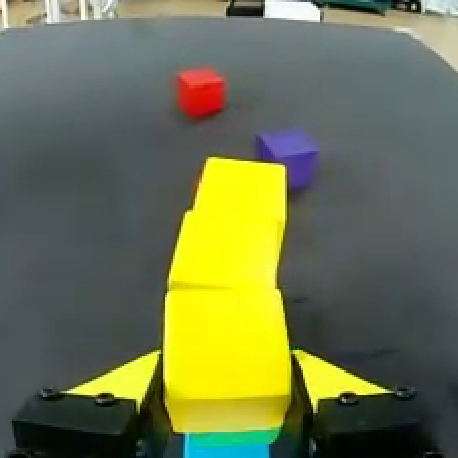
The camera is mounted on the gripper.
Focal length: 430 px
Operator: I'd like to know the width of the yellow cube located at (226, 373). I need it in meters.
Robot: 0.029
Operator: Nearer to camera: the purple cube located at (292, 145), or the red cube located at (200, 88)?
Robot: purple cube
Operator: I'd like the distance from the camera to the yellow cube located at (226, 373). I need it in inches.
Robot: 3.6
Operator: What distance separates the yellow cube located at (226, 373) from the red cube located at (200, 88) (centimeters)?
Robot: 29.1
